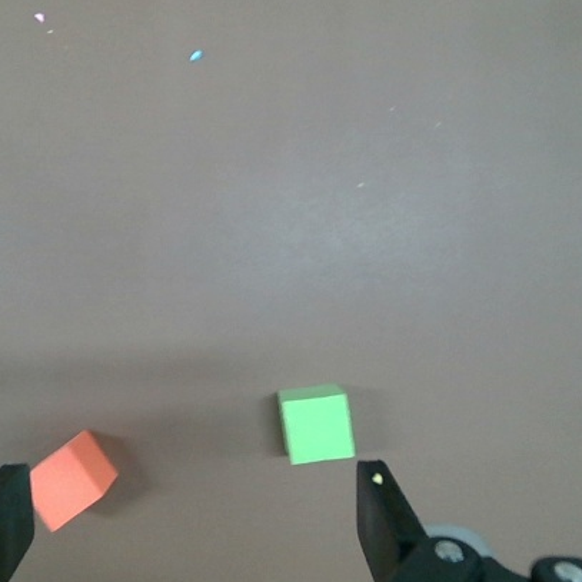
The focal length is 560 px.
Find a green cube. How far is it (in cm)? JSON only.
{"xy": [312, 412], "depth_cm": 51.8}
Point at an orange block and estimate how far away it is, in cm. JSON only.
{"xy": [77, 474], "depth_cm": 52.5}
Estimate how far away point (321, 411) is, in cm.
51.8
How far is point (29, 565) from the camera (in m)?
0.584
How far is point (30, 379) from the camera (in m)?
0.589
